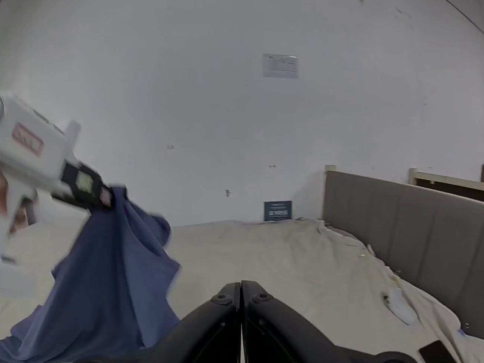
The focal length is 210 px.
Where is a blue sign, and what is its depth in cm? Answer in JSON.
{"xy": [276, 209], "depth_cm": 129.8}
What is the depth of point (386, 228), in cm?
63.2
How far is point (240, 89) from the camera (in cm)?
116.3
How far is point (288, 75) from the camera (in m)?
1.169
